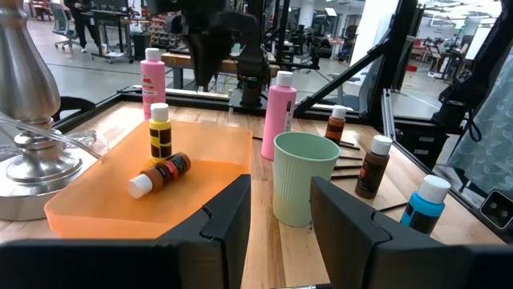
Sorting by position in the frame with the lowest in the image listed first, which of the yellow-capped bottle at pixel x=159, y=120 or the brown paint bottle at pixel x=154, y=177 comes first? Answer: the brown paint bottle
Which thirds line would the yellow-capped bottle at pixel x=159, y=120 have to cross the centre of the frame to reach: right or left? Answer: right
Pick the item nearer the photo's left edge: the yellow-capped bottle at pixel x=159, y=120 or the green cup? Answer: the yellow-capped bottle
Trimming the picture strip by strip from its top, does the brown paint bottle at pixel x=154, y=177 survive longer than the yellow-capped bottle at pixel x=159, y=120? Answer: yes
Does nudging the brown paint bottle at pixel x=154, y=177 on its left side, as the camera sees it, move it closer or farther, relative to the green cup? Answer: closer
